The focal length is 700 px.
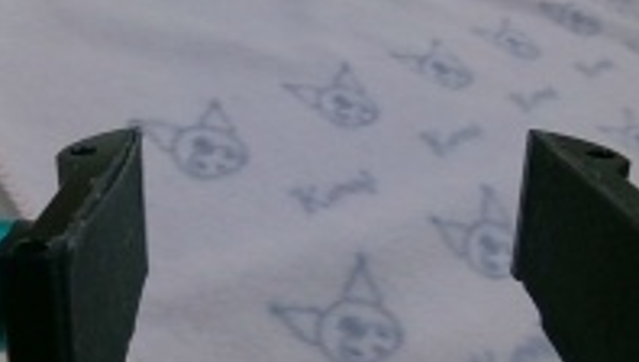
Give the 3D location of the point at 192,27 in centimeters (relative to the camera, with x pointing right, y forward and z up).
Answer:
(-4.1, 21.9, 4.9)

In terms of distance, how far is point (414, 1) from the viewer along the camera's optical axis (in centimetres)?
28.6

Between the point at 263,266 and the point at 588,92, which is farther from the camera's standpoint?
the point at 588,92

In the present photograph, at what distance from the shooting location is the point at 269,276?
0.16m

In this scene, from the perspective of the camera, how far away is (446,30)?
0.28m

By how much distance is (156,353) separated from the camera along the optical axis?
0.14m

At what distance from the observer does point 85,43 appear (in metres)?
0.19

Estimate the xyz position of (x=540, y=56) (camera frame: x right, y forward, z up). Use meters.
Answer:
(0.090, 0.292, 0.051)

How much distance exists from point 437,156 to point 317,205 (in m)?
0.05

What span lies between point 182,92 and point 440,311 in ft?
0.30

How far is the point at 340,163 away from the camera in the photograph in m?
0.20

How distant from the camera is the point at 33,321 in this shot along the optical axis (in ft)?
0.21

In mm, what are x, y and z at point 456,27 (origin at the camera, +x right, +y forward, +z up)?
(54, 284, 62)

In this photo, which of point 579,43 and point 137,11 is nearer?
point 137,11

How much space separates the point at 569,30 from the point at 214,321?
24.1 centimetres

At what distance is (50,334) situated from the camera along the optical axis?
0.215 ft

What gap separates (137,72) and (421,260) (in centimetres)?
9.3

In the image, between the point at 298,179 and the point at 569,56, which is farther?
the point at 569,56

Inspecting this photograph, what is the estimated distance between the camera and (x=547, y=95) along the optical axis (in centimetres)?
26.9

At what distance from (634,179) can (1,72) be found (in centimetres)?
20.6

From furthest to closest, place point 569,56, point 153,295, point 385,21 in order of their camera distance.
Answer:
1. point 569,56
2. point 385,21
3. point 153,295

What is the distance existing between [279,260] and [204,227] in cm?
1.9

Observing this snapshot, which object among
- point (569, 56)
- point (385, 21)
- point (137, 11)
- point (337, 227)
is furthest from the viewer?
point (569, 56)
